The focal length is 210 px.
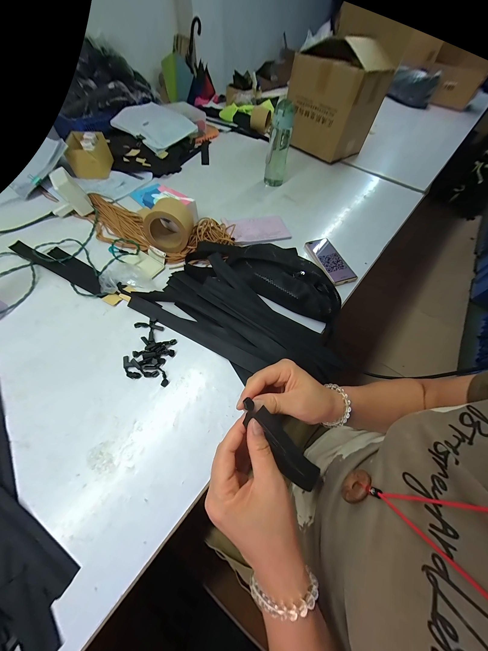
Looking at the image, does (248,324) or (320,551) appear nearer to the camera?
(320,551)

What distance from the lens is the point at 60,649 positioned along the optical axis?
0.755 feet

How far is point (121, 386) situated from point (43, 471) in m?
0.15

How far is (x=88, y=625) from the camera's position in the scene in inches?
9.43

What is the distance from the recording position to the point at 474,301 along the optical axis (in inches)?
62.11

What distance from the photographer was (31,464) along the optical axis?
313 mm

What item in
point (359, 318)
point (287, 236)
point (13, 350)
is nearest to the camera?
point (13, 350)

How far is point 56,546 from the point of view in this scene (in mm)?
271

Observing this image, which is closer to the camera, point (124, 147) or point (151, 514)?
point (151, 514)

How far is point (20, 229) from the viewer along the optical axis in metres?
0.55

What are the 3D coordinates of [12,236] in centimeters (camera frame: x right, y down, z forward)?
(-59.7, -23.1, 53.3)

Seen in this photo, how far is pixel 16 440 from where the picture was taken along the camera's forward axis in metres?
0.33

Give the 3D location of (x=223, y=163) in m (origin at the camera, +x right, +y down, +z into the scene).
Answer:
(-0.078, -0.624, 0.793)

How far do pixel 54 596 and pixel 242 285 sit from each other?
0.53 metres

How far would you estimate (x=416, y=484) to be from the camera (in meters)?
0.18

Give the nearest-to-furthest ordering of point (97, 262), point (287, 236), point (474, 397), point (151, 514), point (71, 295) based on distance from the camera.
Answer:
point (474, 397) < point (151, 514) < point (71, 295) < point (97, 262) < point (287, 236)

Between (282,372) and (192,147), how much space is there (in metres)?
1.01

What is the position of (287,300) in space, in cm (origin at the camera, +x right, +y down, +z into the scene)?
(9.8, -5.6, 46.0)

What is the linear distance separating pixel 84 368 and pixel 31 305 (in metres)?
0.20

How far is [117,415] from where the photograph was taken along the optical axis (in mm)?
354

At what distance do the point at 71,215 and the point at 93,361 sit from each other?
19.46 inches

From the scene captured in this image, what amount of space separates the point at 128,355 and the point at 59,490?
0.21 meters

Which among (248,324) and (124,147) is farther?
(124,147)
